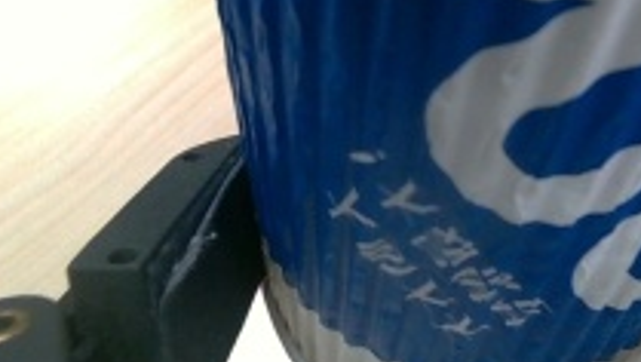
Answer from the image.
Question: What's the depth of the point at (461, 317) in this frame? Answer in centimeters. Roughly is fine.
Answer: 7cm

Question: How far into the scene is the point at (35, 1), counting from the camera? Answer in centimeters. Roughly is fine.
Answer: 40cm

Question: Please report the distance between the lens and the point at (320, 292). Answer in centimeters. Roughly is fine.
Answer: 8cm

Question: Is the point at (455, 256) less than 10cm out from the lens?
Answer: Yep

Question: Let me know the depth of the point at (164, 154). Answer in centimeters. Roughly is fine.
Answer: 34cm

